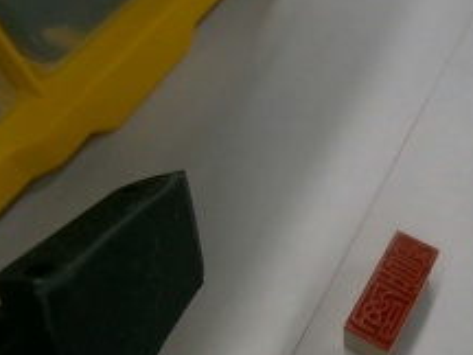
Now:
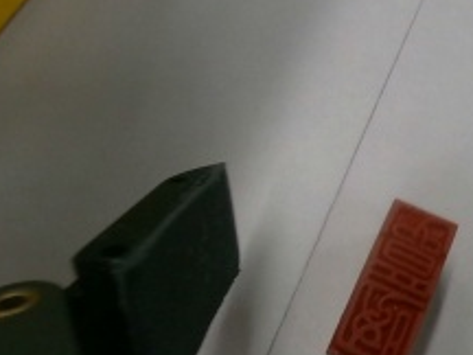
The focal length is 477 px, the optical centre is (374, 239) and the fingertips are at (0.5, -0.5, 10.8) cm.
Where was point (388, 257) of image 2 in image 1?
[389, 268]
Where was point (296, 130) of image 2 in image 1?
[332, 183]
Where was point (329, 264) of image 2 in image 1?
[350, 276]
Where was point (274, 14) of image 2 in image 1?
[323, 101]
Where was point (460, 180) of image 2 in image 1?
[448, 224]
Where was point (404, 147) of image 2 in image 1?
[408, 198]
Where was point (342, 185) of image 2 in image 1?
[362, 222]
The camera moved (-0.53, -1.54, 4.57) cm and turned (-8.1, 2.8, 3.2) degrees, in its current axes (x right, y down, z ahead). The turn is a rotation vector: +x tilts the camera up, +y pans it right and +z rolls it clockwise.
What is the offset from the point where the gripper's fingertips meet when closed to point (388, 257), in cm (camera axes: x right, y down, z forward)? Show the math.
Match in image 1: (389, 268)
Lens distortion: small
Without the rotation = (389, 268) rotated by (8.1, -2.8, -3.2) degrees = (365, 200)
Disparity in y = 200 − 257 = -57 px
Pixels from centre = 200 − 239 = -39 px
Depth = (focal length × move down − pixels from centre × move ahead) ÷ disparity = (477 × (-1.54) − (-39) × 4.57) ÷ (-57) = (-734.58 − (-178.23)) ÷ (-57) = -556.35 ÷ (-57) = 9.8 cm
Right of the camera = (x − centre x) × depth ÷ focal length = (388 − 374) × 9.8 ÷ 477 = 0.3 cm
Down from the camera = (y − centre y) × depth ÷ focal length = (257 − 239) × 9.8 ÷ 477 = 0.4 cm
Offset = (right, down, depth) − fingertips = (0.3, 0.4, 9.8) − (0.5, -0.5, 10.8) = (-0.2, 0.9, -1.0) cm
Between the fingers? yes
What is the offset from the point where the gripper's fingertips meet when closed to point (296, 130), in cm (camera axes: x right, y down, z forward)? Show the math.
Match in image 1: (332, 183)
Lens distortion: small
Without the rotation = (332, 183) rotated by (8.1, -2.8, -3.2) degrees = (302, 116)
Disparity in y = 116 − 130 = -14 px
Pixels from centre = 116 − 239 = -123 px
Depth = (focal length × move down − pixels from centre × move ahead) ÷ disparity = (477 × (-1.54) − (-123) × 4.57) ÷ (-14) = (-734.58 − (-562.11)) ÷ (-14) = -172.47 ÷ (-14) = 12.3 cm
Right of the camera = (x − centre x) × depth ÷ focal length = (296 − 374) × 12.3 ÷ 477 = -2.0 cm
Down from the camera = (y − centre y) × depth ÷ focal length = (130 − 239) × 12.3 ÷ 477 = -2.8 cm
Offset = (right, down, depth) − fingertips = (-2.0, -2.8, 12.3) − (0.5, -0.5, 10.8) = (-2.5, -2.3, 1.5) cm
Between the fingers? no
